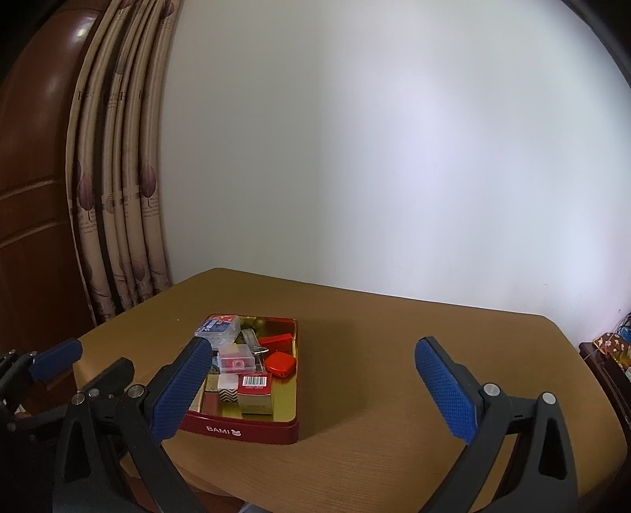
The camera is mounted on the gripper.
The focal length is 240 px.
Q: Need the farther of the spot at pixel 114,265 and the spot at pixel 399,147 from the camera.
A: the spot at pixel 114,265
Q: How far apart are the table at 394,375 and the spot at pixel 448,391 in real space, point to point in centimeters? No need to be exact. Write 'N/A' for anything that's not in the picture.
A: 31 centimeters
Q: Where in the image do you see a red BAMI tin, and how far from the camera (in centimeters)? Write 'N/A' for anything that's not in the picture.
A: 245,429, 23 centimeters
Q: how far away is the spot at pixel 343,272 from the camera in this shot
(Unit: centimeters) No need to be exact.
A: 67 centimeters
